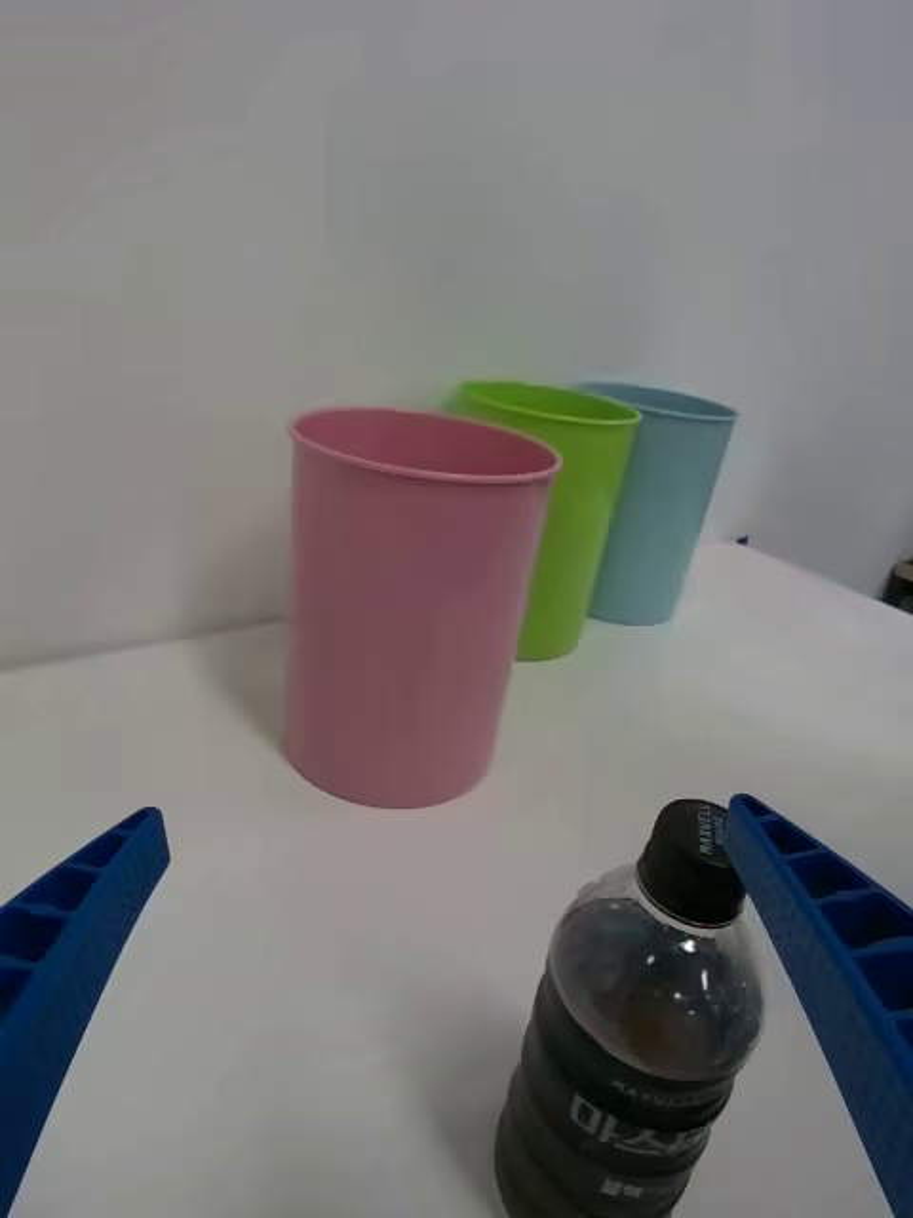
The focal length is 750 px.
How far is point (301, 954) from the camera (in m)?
0.375
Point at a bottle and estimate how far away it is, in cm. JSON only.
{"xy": [636, 1038], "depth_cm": 21.8}
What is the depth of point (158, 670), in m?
0.589
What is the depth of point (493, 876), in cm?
44.1
